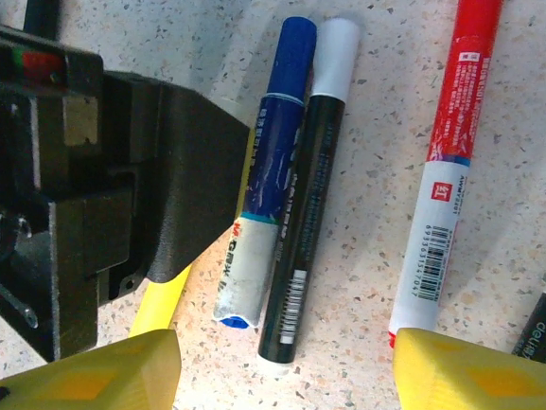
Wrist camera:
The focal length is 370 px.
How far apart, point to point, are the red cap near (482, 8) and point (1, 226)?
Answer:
16.0 centimeters
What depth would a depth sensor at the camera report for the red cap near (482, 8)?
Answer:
12.8 centimeters
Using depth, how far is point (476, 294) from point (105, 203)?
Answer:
12.8 centimeters
